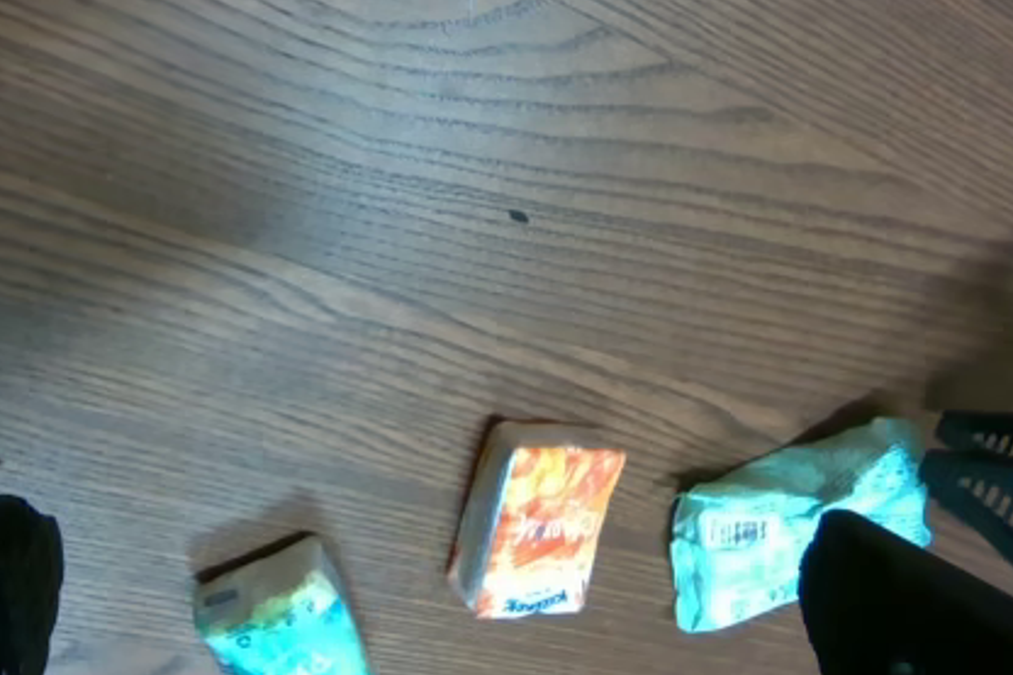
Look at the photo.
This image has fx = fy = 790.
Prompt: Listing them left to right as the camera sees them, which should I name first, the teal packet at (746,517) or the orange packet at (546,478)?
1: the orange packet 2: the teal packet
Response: 1

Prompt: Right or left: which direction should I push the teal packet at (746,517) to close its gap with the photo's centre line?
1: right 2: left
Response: 2

